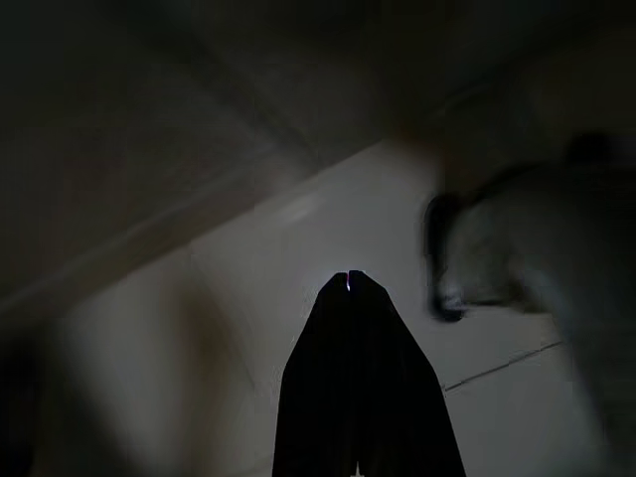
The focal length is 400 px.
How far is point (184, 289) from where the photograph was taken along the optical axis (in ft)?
2.24

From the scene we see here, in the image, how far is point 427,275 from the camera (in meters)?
0.62

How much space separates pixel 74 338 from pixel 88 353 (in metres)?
0.05

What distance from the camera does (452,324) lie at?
0.62 m

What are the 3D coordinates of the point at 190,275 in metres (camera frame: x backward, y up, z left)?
(-0.674, -0.061, 0.218)

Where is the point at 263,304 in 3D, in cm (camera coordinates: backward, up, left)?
(-65.8, -10.8, 9.0)

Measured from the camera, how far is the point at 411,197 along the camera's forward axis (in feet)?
2.00

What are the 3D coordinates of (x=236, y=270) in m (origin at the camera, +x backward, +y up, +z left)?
(-0.658, -0.052, 0.136)

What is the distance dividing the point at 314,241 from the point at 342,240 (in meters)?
0.04

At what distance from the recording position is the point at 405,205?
61.0 cm

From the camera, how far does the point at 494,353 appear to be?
0.61 m

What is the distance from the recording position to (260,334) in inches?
26.24

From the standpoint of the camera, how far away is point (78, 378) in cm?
82.2

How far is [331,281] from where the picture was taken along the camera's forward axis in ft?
0.33
